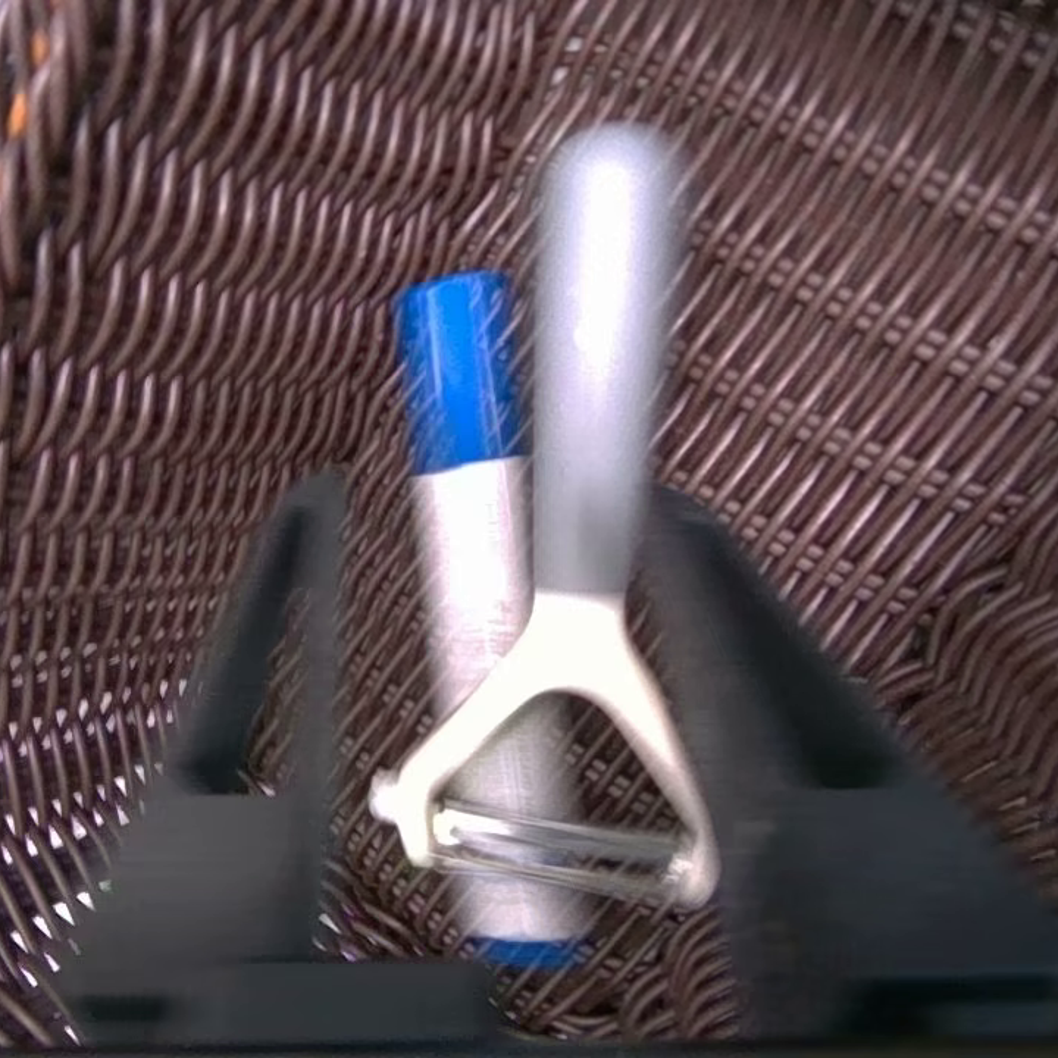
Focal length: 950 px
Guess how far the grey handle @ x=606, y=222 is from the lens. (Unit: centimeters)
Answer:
17.5
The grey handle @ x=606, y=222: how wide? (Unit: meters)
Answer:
0.024
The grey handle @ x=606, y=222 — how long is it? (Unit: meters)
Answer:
0.089
